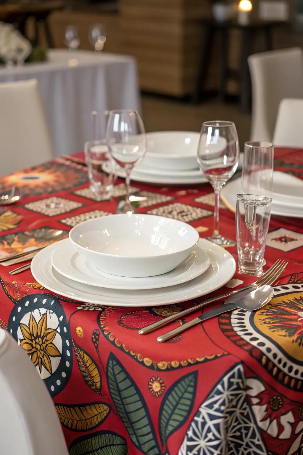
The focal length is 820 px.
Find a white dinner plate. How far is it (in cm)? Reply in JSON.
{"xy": [135, 297], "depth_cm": 105.3}
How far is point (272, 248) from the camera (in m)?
1.270
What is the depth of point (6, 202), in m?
1.504
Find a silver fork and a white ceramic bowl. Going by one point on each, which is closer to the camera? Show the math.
Silver fork: at (211, 300), depth ≈ 106.4 cm
White ceramic bowl: at (134, 244), depth ≈ 119.2 cm
Comparison: 106.4 < 119.2
Closer: silver fork
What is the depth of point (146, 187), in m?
1.598
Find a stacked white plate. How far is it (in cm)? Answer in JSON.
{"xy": [133, 291], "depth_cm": 106.8}
